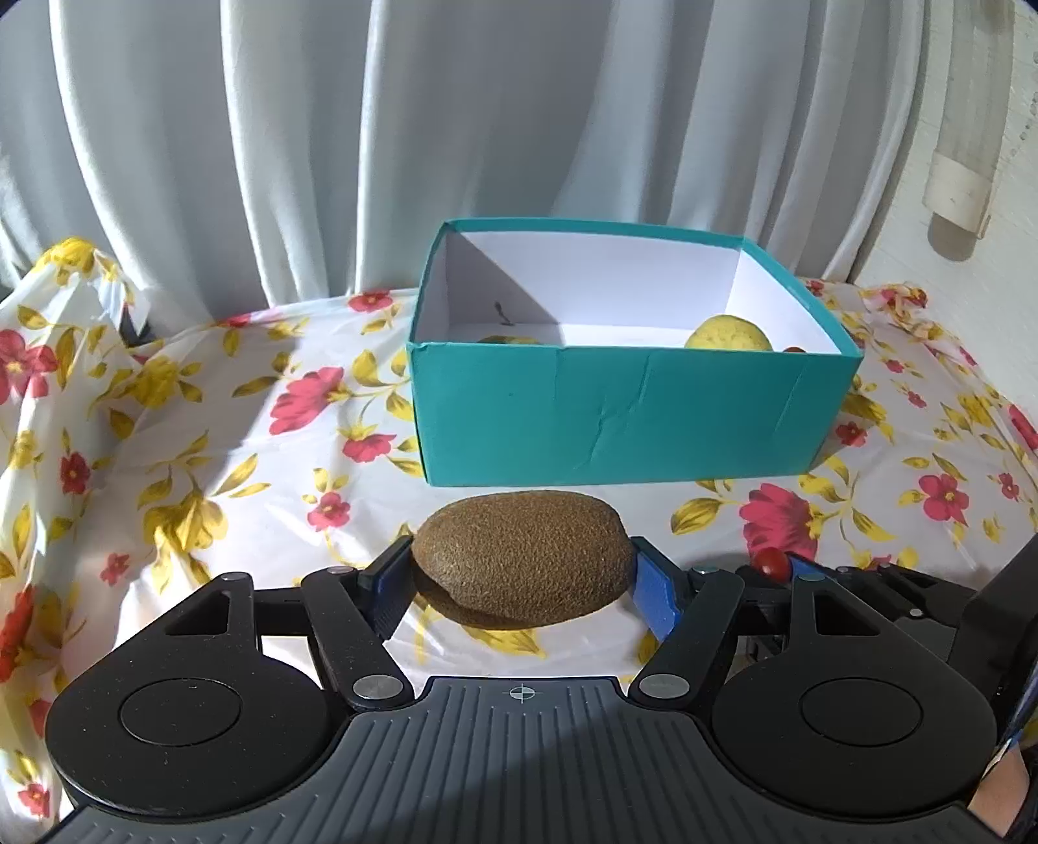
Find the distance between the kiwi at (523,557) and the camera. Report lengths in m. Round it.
0.12 metres.
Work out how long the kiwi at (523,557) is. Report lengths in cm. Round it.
6 centimetres.
